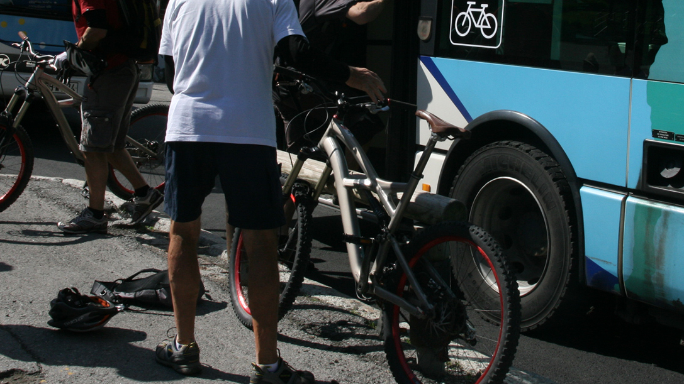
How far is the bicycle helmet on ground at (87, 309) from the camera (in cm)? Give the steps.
Endpoints: (50, 301), (108, 320)
True size ~ 26.8 cm
Size in the image = sqrt((108 - 50)**2 + (320 - 301)**2) = 61 px
Focal length ~ 880 px
Distance from the camera = focal length * true size / size in the image = 880 * 26.8 / 61 = 386.6 cm
